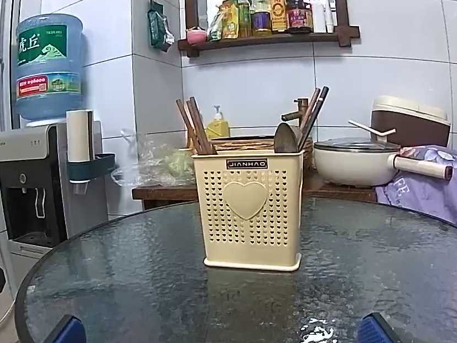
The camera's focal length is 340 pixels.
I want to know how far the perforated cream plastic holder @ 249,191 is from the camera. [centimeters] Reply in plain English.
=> Seen from the camera, the perforated cream plastic holder @ 249,191 lies at a depth of 42.8 centimeters.
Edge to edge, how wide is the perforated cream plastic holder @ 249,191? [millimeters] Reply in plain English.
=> Side to side, the width of the perforated cream plastic holder @ 249,191 is about 133 millimeters.
